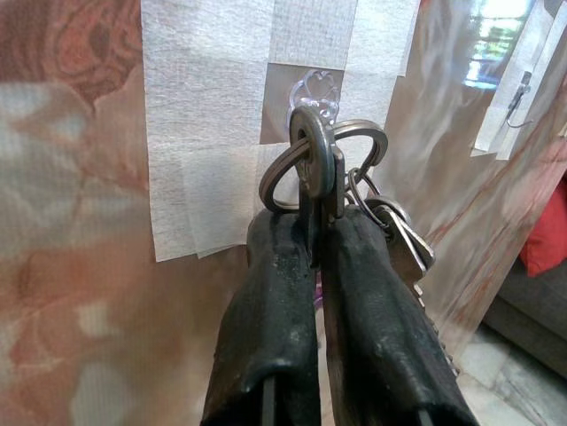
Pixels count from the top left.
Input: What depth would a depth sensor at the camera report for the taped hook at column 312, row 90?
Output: 118 millimetres
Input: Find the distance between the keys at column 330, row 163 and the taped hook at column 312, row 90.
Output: 43 millimetres
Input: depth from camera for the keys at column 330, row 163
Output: 86 millimetres
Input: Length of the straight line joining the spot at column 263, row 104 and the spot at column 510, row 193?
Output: 355 millimetres
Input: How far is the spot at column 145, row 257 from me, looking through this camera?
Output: 105 millimetres
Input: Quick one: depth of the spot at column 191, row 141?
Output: 98 millimetres
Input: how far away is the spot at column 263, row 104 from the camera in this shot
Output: 108 millimetres
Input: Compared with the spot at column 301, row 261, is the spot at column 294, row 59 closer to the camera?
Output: No
